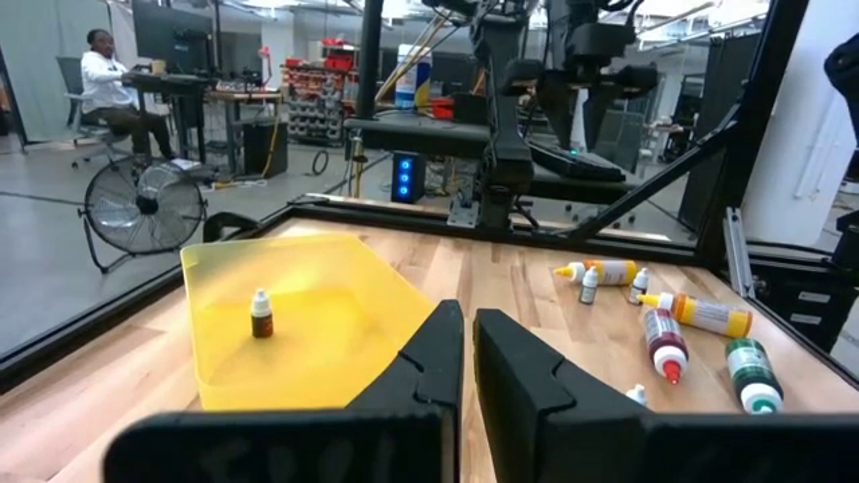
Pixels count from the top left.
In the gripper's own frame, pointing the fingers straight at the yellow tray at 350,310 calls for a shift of 4.3 inches to the left and 7.5 inches down.
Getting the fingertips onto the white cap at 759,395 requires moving 11.2 inches to the right, 8.1 inches down and 8.8 inches forward.
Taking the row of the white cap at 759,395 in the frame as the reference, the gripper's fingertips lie above it.
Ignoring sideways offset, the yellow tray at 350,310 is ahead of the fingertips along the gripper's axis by 14.1 inches.
